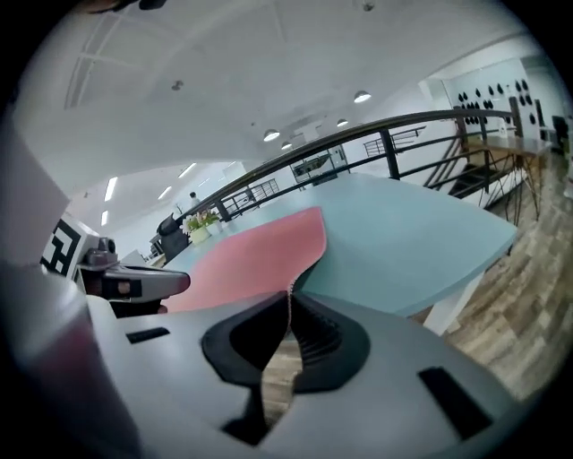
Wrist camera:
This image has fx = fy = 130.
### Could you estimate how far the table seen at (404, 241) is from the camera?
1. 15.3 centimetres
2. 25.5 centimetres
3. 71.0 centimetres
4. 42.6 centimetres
1.

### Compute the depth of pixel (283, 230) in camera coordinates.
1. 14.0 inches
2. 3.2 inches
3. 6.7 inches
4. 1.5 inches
1.

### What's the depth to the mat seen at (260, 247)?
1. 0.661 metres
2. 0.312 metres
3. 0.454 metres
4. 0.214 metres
2.

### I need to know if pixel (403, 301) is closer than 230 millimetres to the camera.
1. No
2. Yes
2.

